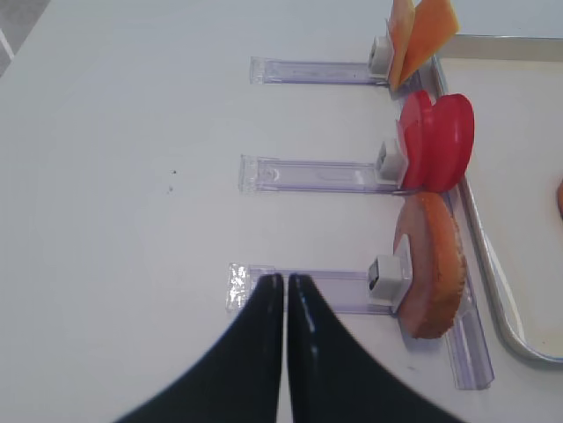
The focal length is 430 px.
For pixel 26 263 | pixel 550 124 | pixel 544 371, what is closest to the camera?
pixel 544 371

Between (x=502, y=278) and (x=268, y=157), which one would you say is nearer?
(x=502, y=278)

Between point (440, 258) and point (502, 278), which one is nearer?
point (440, 258)

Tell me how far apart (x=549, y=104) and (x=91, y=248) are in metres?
0.446

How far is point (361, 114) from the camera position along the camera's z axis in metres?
0.434

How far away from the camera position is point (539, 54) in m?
0.469

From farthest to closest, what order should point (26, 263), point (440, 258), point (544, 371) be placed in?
point (26, 263), point (544, 371), point (440, 258)

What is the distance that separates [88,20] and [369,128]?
375 millimetres

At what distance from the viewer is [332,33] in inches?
20.24

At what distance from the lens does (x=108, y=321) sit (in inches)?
12.47

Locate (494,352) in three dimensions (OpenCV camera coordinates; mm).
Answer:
(143, 108, 294)

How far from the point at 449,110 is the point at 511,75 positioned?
0.659ft

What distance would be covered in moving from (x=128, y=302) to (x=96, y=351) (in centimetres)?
3.8

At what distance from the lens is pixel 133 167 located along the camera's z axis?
0.401m

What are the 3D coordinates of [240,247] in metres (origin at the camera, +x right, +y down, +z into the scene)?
(-0.034, 0.045, 0.348)

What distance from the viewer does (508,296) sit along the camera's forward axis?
0.316 meters

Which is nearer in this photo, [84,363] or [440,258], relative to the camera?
[440,258]

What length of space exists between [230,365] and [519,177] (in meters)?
0.372

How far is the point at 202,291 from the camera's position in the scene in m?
0.326

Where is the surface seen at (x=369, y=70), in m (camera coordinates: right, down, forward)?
(0.093, -0.128, 0.459)

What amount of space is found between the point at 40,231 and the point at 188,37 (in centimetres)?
28.0

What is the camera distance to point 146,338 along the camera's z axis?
30.7 cm

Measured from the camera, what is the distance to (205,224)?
0.361m
